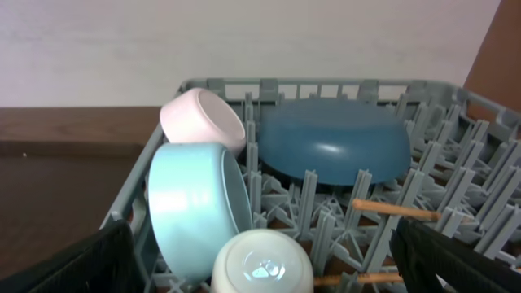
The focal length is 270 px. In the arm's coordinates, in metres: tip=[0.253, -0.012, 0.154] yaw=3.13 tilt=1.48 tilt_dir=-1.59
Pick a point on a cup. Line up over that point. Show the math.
Cup: pixel (260, 264)
Going straight down, the gripper lands: below the picture
Error right in the picture ≈ 0.002 m
Error up in the picture ≈ 0.031 m
Picture right, in the arm's axes = (cos(yaw), sin(yaw)) = (cos(3.13), sin(3.13)) = (-1.000, 0.012)
Picture up, in the arm's axes = (-sin(yaw), cos(yaw)) = (-0.012, -1.000)
Move = error right * picture right + error up * picture up = 0.002 * (-1.000, 0.012) + 0.031 * (-0.012, -1.000) = (-0.002, -0.031) m
Target = tip + move = (0.253, -0.012) + (-0.002, -0.031) = (0.251, -0.043) m
Distance to move = sqrt((-0.002)^2 + (-0.031)^2) = 0.031 m
Lined up before moving (within 0.02 m)? 0.031 >= 0.02, so no
